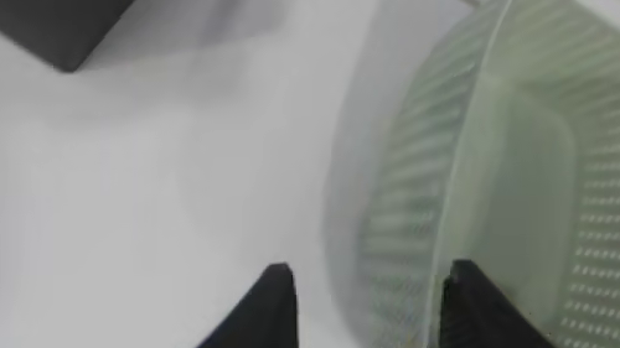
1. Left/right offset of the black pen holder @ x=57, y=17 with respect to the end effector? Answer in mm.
93 millimeters to the left
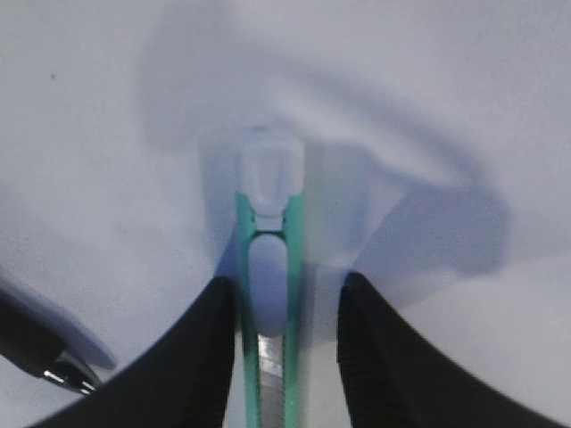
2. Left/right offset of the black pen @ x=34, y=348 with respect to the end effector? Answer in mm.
68 millimeters to the left
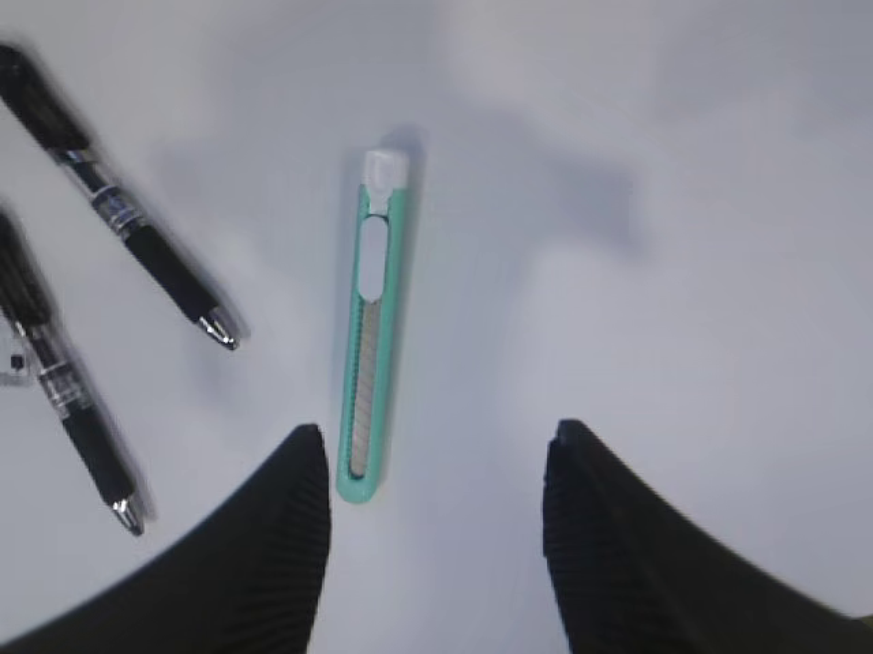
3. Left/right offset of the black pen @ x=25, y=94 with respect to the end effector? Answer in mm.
141 millimeters to the left
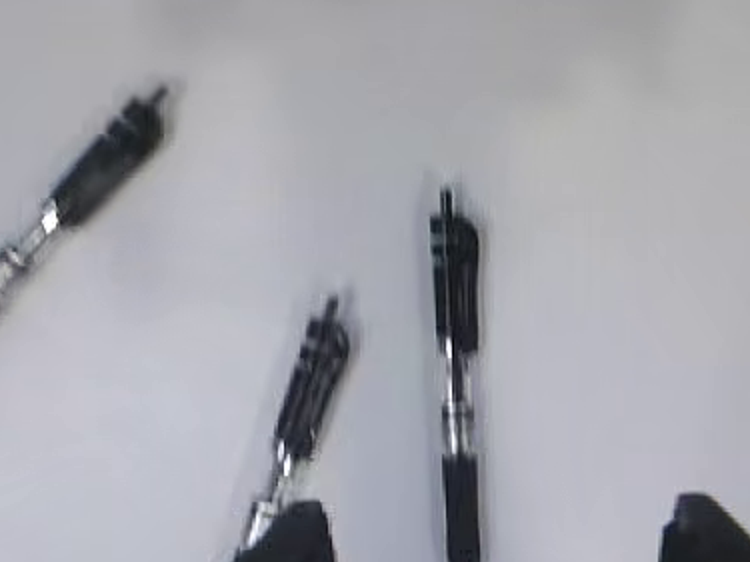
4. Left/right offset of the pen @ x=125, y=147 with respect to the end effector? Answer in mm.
116 millimeters to the left
